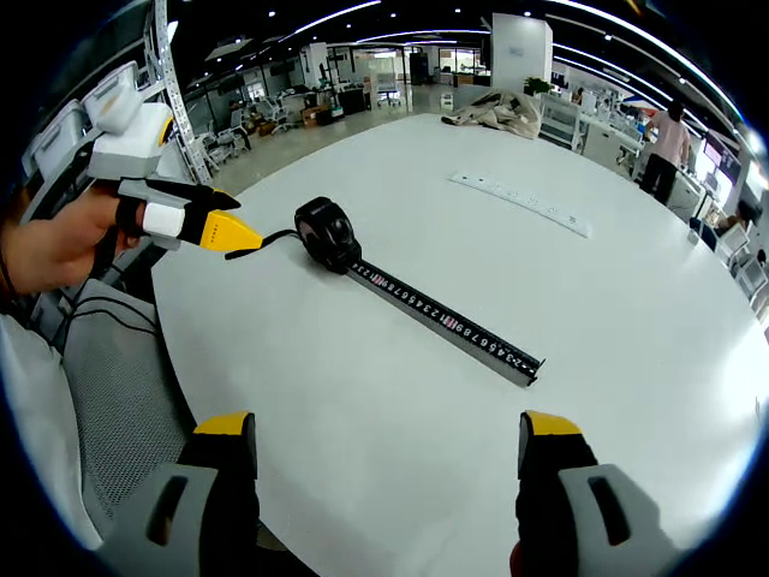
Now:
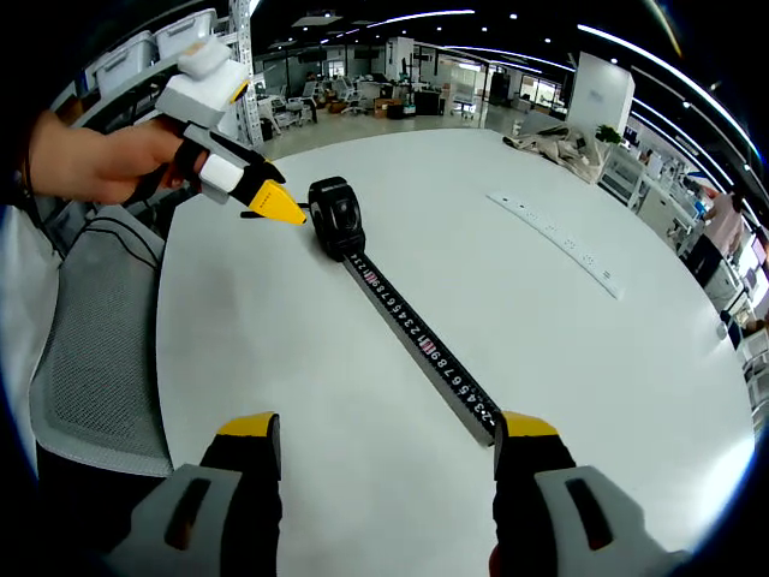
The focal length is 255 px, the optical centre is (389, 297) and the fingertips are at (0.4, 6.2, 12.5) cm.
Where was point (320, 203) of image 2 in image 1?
[313, 226]
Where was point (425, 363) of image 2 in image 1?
[454, 337]
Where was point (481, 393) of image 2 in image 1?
[506, 346]
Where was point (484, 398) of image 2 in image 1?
[511, 348]
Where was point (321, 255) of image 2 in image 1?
[323, 273]
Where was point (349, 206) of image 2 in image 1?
[342, 221]
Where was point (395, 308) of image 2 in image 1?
[411, 299]
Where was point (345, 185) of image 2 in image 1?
[331, 204]
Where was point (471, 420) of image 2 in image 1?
[506, 369]
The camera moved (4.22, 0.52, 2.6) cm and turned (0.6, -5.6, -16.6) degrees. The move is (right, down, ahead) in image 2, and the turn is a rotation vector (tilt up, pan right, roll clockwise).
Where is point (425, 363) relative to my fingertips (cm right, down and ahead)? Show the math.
Match in image 1: (454, 337)
Lens distortion: small
With the camera's turn undone = (454, 337) rotated by (-0.6, 5.6, 16.6) degrees = (466, 362)
Shift in x = 466 - 425 = 41 px
Pixels from centre = 466 - 389 = 77 px
Depth = (focal length × move right - pixels from centre × move ahead) / shift = (255 × 4.22 - 77 × 2.6) / 41 = (1076.1 - 200.2) / 41 = 875.9 / 41 = 21.4 cm
Right of the camera ≈ 3.2 cm
Down from the camera ≈ 5.8 cm
Offset = (right, down, depth) - fingertips = (3.2, 5.8, 21.4) - (0.4, 6.2, 12.5) = (2.8, -0.4, 8.9) cm
Between the fingers? no
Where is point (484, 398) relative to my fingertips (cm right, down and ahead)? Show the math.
Match in image 1: (511, 348)
Lens distortion: noticeable, but triangulation still works here
With the camera's turn undone = (511, 348) rotated by (-0.6, 5.6, 16.6) degrees = (522, 392)
Shift in x = 522 - 484 = 38 px
Pixels from centre = 522 - 389 = 133 px
Depth = (focal length × move right - pixels from centre × move ahead) / shift = (255 × 4.22 - 133 × 2.6) / 38 = (1076.1 - 345.8) / 38 = 730.3 / 38 = 19.2 cm
Right of the camera ≈ 8.1 cm
Down from the camera ≈ 8.6 cm
Offset = (right, down, depth) - fingertips = (8.1, 8.6, 19.2) - (0.4, 6.2, 12.5) = (7.7, 2.4, 6.7) cm
Between the fingers? no
